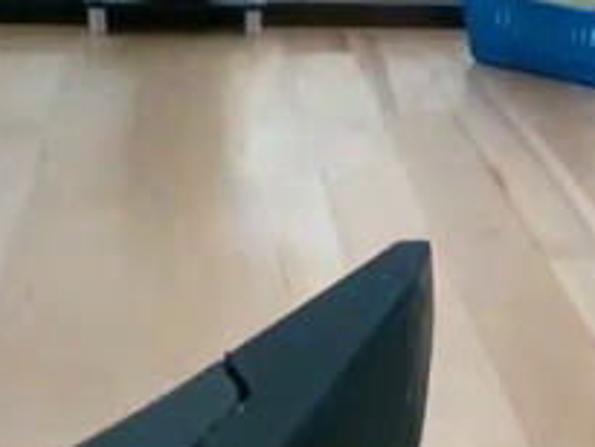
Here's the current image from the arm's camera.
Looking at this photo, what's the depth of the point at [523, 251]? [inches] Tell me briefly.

Estimated at 17.8 inches.

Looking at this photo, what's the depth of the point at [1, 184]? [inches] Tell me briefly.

Estimated at 20.1 inches.

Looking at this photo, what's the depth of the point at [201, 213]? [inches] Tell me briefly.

Estimated at 19.1 inches.

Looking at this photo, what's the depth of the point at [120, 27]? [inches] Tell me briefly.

Estimated at 28.3 inches.

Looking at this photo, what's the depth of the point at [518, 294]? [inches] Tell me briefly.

Estimated at 16.6 inches.

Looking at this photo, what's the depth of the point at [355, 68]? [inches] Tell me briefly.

Estimated at 26.2 inches.

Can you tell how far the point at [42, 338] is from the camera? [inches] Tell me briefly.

Its depth is about 15.9 inches.

